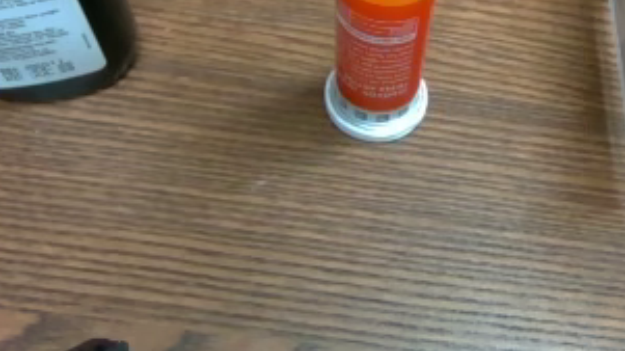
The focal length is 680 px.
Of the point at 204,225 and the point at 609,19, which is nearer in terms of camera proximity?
the point at 204,225

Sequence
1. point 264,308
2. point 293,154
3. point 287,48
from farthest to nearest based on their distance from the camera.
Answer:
point 287,48, point 293,154, point 264,308

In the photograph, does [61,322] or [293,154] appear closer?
[61,322]

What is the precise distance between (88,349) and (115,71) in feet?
0.486

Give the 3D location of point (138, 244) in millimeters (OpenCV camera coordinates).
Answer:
(-48, 19, 209)

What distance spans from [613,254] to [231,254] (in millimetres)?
116

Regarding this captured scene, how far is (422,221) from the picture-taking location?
20.8 cm

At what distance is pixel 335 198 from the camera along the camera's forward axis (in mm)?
213

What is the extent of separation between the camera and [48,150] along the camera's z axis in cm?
22.5

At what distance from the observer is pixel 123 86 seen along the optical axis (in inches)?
9.30

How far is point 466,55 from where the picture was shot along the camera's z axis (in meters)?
0.239

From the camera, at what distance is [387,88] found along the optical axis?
0.199 m

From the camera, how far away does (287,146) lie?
0.732 ft

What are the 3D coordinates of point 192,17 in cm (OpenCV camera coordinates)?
(-4.1, -5.6, 25.0)

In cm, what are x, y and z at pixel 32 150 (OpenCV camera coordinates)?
(-8.3, -0.8, 22.5)

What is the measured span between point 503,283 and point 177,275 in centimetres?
9.4

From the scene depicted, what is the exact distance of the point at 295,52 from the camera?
24.1 cm

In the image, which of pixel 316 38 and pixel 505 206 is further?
pixel 316 38

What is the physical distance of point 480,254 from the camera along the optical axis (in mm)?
202

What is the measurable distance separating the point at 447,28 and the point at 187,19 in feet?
0.304

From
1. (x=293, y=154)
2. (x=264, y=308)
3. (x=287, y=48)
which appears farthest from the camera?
(x=287, y=48)

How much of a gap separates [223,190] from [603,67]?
142 millimetres

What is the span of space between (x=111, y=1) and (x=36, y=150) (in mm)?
52
